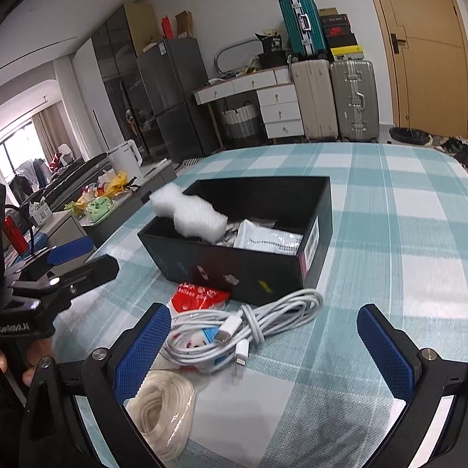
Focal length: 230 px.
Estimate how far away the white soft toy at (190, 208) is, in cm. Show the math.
Physical span ≈ 4.2 cm
Endpoints: (177, 231), (198, 196)
Apparent span = √((198 - 177)² + (231 - 196)²) = 41 px
Depth = focal length × physical span / apparent span = 230 × 4.2 / 41 = 23.6 cm
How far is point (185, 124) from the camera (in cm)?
203.2
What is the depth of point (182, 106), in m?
1.890
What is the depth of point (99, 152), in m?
2.637
